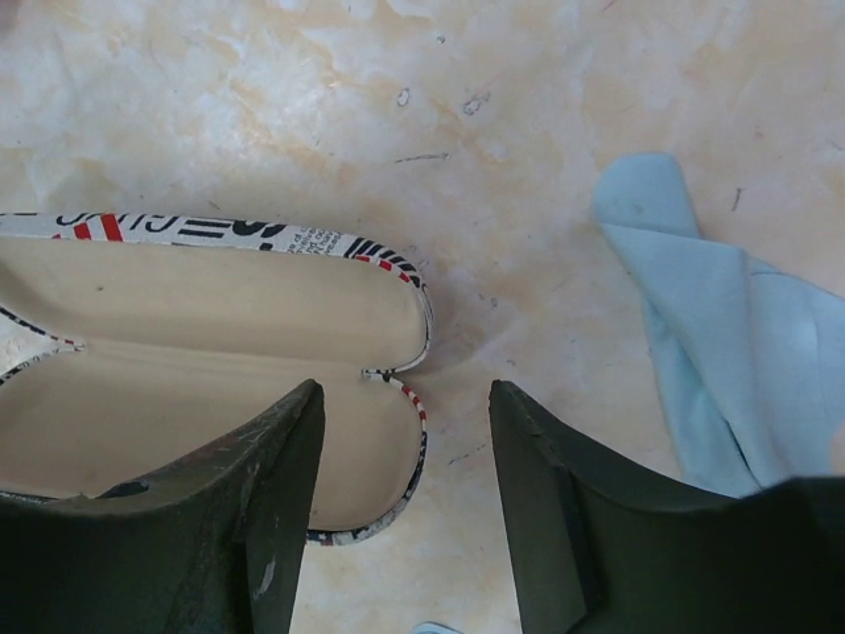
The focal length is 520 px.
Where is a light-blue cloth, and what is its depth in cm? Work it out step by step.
Pixel: (746, 337)
Opposite edges: (650, 341), (813, 285)
Size in the image = sqrt((813 - 650)^2 + (341 - 285)^2) = 172 px
True size ≈ 5.3 cm
Depth = focal length * true size / size in the image = 520 * 5.3 / 172 = 16.0 cm
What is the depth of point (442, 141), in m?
0.178
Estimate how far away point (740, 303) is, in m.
0.149
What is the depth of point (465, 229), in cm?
18.0
